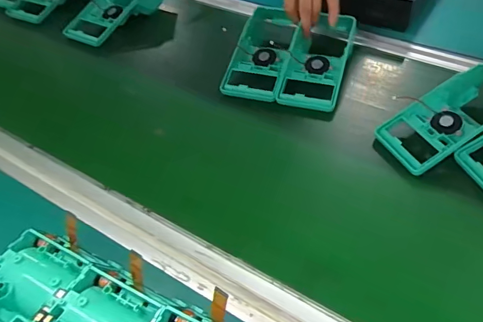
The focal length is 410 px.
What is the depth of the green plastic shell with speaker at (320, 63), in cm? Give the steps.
Endpoints: (341, 14), (315, 110)
True size ~ 14.0 cm
Size in the image = sqrt((341 - 315)**2 + (110 - 14)**2) = 99 px
Depth = focal length * true size / size in the image = 410 * 14.0 / 99 = 58.0 cm
